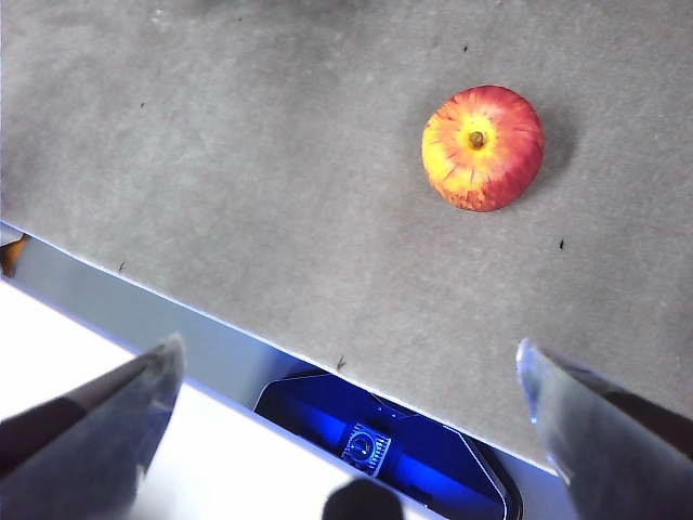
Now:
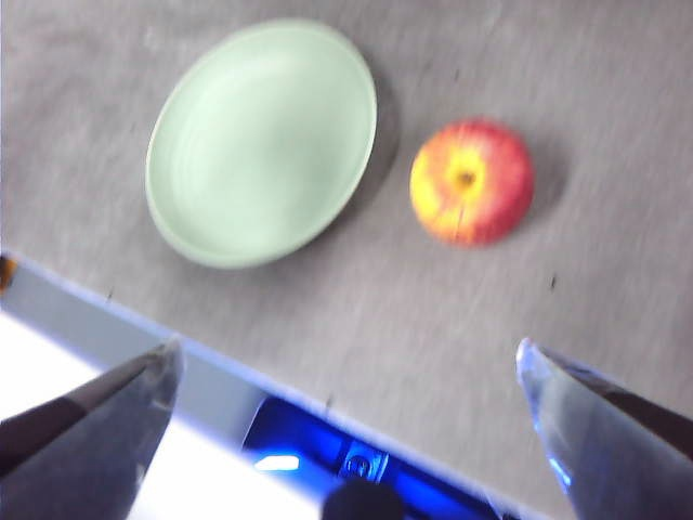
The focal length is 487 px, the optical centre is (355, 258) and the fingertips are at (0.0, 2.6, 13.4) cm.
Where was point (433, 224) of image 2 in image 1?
[444, 187]
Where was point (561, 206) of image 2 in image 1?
[569, 170]
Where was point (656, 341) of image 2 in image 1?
[661, 300]
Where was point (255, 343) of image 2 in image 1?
[266, 309]
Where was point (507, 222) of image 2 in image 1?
[516, 186]
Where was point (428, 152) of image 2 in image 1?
[439, 116]
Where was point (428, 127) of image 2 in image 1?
[437, 96]
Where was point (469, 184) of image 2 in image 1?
[480, 148]
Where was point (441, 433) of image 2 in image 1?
[451, 388]
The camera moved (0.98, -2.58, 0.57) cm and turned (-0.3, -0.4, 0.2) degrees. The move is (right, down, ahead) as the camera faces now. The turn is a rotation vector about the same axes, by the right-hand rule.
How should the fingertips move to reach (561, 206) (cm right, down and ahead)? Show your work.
Match in image 1: (569, 170)
Lens distortion: small
With the camera's turn undone = (569, 170) rotated by (0.3, 0.4, -0.2) degrees = (573, 166)
Shift in y = 166 − 206 = -40 px
Pixels from centre = 166 − 258 = -92 px
Depth = (focal length × move down − pixels from centre × move ahead) ÷ shift = (487 × (-2.58) − (-92) × 0.57) ÷ (-40) = (-1256.46 − (-52.44)) ÷ (-40) = -1204.02 ÷ (-40) = 30.1 cm
Right of the camera = (x − centre x) × depth ÷ focal length = (561 − 355) × 30.1 ÷ 487 = 12.7 cm
Down from the camera = (y − centre y) × depth ÷ focal length = (206 − 258) × 30.1 ÷ 487 = -3.2 cm
Offset = (right, down, depth) − fingertips = (12.7, -3.2, 30.1) − (0.0, 2.6, 13.4) = (12.7, -5.8, 16.7) cm
Between the fingers? no
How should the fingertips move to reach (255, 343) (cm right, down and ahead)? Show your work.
Match in image 1: (266, 309)
Lens distortion: small
With the camera's turn undone = (266, 309) rotated by (0.3, 0.4, -0.2) degrees = (270, 307)
Shift in y = 307 − 343 = -36 px
Pixels from centre = 307 − 258 = 49 px
Depth = (focal length × move down − pixels from centre × move ahead) ÷ shift = (487 × (-2.58) − 49 × 0.57) ÷ (-36) = (-1256.46 − 27.93) ÷ (-36) = -1284.39 ÷ (-36) = 35.7 cm
Right of the camera = (x − centre x) × depth ÷ focal length = (255 − 355) × 35.7 ÷ 487 = -7.3 cm
Down from the camera = (y − centre y) × depth ÷ focal length = (343 − 258) × 35.7 ÷ 487 = 6.2 cm
Offset = (right, down, depth) − fingertips = (-7.3, 6.2, 35.7) − (0.0, 2.6, 13.4) = (-7.3, 3.6, 22.3) cm
Between the fingers? no
